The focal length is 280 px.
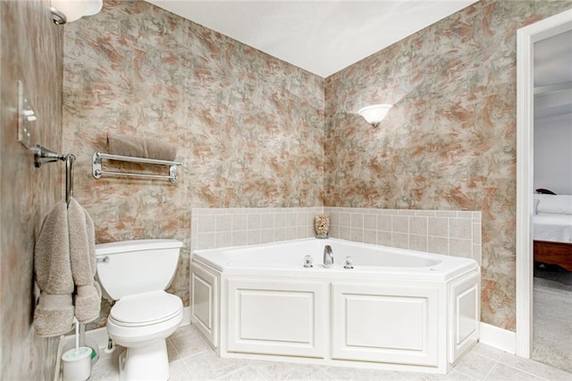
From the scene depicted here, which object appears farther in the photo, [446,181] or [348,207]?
[348,207]

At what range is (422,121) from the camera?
255 cm

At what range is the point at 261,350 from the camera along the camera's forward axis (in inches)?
75.5

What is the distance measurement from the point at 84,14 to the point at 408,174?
258 centimetres

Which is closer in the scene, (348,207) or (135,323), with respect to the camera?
(135,323)

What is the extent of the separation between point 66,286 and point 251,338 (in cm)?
135

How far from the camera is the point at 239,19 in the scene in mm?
2455

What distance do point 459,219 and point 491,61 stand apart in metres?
1.24

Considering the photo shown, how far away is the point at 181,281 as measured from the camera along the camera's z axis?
2.42m

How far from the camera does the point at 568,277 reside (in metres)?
3.79

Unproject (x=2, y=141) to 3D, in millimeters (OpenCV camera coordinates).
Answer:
(-552, -95, 546)

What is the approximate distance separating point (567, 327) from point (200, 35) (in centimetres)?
405

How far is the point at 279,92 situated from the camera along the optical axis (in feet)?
10.2

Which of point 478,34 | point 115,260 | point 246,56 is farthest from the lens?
point 246,56

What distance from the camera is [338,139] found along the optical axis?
3.35m

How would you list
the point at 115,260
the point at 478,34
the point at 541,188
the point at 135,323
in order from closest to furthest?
the point at 135,323 → the point at 115,260 → the point at 478,34 → the point at 541,188

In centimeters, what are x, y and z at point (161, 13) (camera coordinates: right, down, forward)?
(-104, -148, 235)

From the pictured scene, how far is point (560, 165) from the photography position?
499 centimetres

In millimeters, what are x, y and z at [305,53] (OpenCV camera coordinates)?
(203, -1449, 2969)

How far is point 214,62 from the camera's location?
2.64 meters

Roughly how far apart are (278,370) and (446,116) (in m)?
2.34

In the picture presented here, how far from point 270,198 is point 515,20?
8.08 ft

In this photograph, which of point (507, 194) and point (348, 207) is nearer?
point (507, 194)
